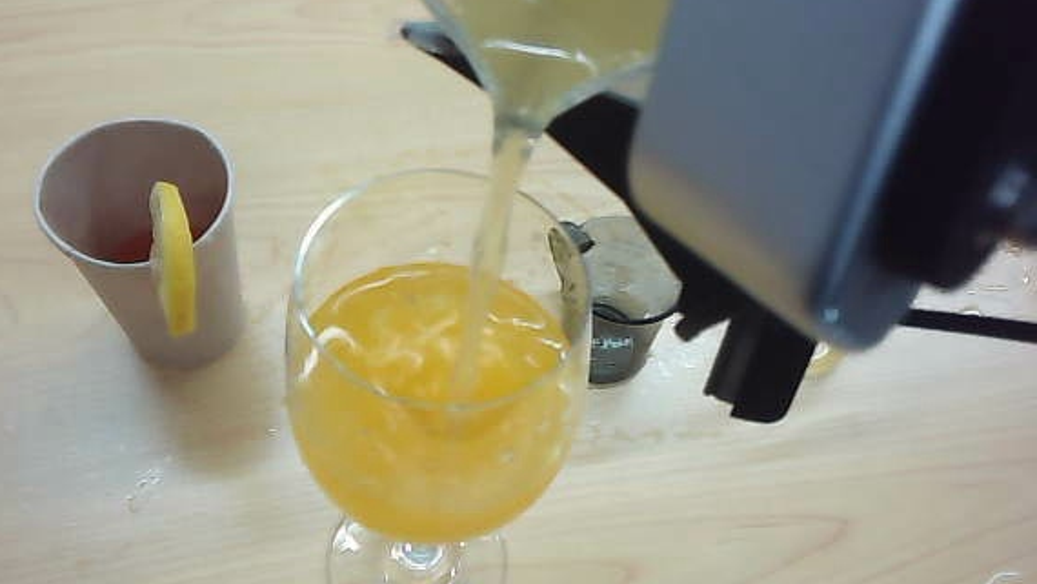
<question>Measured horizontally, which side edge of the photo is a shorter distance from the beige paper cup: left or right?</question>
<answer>Left</answer>
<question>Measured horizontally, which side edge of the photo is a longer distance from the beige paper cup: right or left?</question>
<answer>Right</answer>
